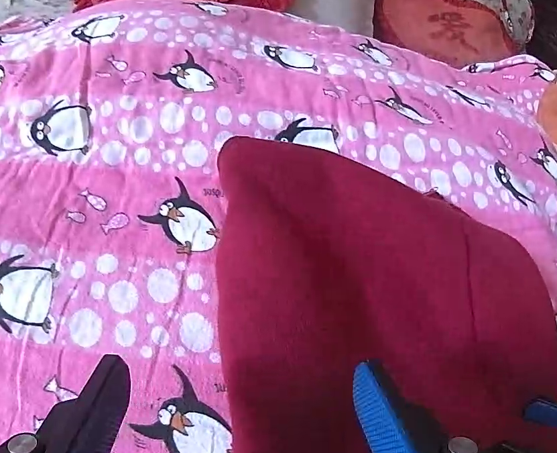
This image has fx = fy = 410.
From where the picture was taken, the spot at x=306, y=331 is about 6 inches away.
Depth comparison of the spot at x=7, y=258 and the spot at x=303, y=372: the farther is the spot at x=7, y=258.
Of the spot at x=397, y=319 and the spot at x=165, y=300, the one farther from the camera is the spot at x=165, y=300.
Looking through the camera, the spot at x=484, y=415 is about 6 inches away.
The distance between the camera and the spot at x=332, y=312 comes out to 7 inches.
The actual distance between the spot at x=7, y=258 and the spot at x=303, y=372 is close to 7 inches.
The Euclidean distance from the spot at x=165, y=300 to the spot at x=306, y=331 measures 4 inches.
